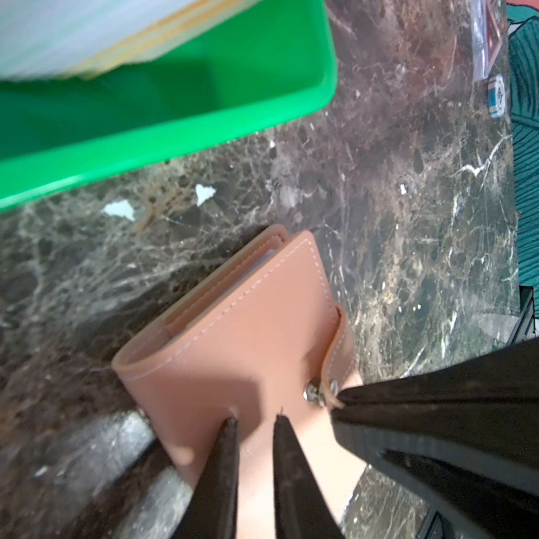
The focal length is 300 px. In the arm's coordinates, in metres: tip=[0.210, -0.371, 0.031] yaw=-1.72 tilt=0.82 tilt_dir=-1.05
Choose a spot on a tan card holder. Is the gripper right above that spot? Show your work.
Tan card holder: at (240, 336)
Spot straight below the gripper: (244, 431)
Gap right in the picture ≈ -0.002 m
Gap up in the picture ≈ 0.029 m
Picture right, in the arm's axes = (cos(yaw), sin(yaw)) = (cos(-1.72), sin(-1.72)) = (-0.149, -0.989)
Picture up, in the arm's axes = (-sin(yaw), cos(yaw)) = (0.989, -0.149)
Move = gap right × picture right + gap up × picture up = -0.002 × (-0.149, -0.989) + 0.029 × (0.989, -0.149) = (0.029, -0.002) m
New position = tip + move = (0.210, -0.371) + (0.029, -0.002) = (0.239, -0.373) m
Distance to move = √(0.029² + (-0.002)²) = 0.029 m
Lined up (within 0.02 m)? 0.029 ≥ 0.02, so no
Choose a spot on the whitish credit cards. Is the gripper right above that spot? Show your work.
Whitish credit cards: at (17, 37)
Spot straight below the gripper: (244, 431)
Gap right in the picture ≈ -0.058 m
Gap up in the picture ≈ 0.089 m
Picture right, in the arm's axes = (cos(yaw), sin(yaw)) = (cos(-1.72), sin(-1.72)) = (-0.149, -0.989)
Picture up, in the arm's axes = (-sin(yaw), cos(yaw)) = (0.989, -0.149)
Move = gap right × picture right + gap up × picture up = -0.058 × (-0.149, -0.989) + 0.089 × (0.989, -0.149) = (0.097, 0.044) m
New position = tip + move = (0.210, -0.371) + (0.097, 0.044) = (0.307, -0.327) m
Distance to move = √(0.097² + 0.044²) = 0.107 m
Lined up (within 0.02 m)? 0.107 ≥ 0.02, so no
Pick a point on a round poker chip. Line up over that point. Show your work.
Round poker chip: at (496, 95)
Spot straight below the gripper: (244, 431)
Gap right in the picture ≈ 0.336 m
Gap up in the picture ≈ 0.212 m
Picture right, in the arm's axes = (cos(yaw), sin(yaw)) = (cos(-1.72), sin(-1.72)) = (-0.149, -0.989)
Picture up, in the arm's axes = (-sin(yaw), cos(yaw)) = (0.989, -0.149)
Move = gap right × picture right + gap up × picture up = 0.336 × (-0.149, -0.989) + 0.212 × (0.989, -0.149) = (0.160, -0.364) m
New position = tip + move = (0.210, -0.371) + (0.160, -0.364) = (0.370, -0.735) m
Distance to move = √(0.160² + (-0.364)²) = 0.398 m
Lined up before moving (within 0.02 m)? 0.398 ≥ 0.02, so no
